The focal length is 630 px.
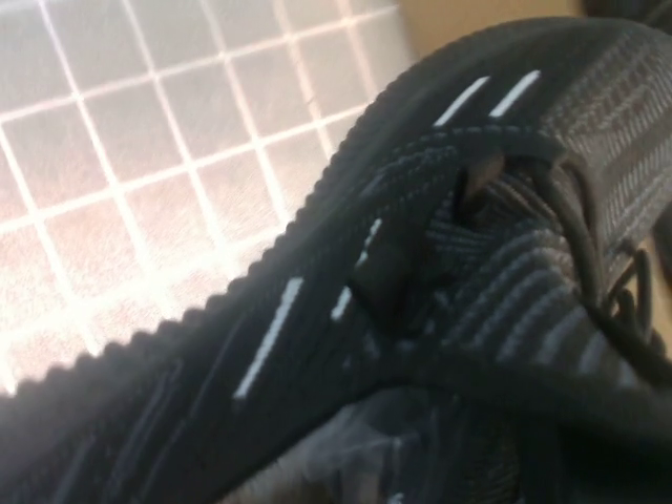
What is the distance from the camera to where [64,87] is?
1.025ft

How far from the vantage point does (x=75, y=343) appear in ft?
1.02

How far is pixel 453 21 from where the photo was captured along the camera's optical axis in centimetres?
33.4

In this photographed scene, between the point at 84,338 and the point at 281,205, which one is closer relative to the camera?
the point at 84,338

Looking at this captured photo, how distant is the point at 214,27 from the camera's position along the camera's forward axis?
1.122ft

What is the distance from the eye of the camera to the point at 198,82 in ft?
1.11

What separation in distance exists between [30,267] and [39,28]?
11.5 cm

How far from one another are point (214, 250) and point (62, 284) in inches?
3.01

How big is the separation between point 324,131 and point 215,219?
0.08 meters

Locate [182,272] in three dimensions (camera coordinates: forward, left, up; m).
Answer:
(0.332, 0.076, -0.007)

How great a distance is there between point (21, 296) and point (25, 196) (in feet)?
0.16

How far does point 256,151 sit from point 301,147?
27mm

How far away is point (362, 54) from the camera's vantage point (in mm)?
376

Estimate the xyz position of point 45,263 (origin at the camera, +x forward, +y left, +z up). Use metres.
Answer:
(0.308, 0.136, -0.002)

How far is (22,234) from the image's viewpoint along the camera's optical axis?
11.98 inches

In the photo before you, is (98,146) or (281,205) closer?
(98,146)

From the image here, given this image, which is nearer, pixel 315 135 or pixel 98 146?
pixel 98 146

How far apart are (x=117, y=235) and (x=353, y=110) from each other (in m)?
0.15

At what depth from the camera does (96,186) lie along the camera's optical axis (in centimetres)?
31.7

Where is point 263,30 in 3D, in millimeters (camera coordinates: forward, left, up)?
(352, 36, 127)

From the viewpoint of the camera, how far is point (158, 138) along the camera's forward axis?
1.080 feet
